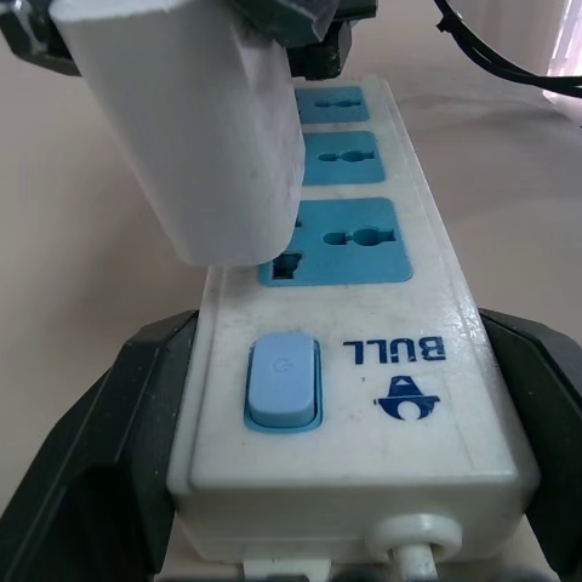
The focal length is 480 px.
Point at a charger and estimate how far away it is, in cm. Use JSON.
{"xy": [190, 133], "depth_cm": 7.0}
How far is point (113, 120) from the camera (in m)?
0.07
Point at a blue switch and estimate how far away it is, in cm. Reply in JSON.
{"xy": [284, 383], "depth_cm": 7.9}
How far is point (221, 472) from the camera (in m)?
0.07
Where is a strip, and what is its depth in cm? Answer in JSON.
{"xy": [384, 401], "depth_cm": 8.0}
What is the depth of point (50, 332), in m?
0.14
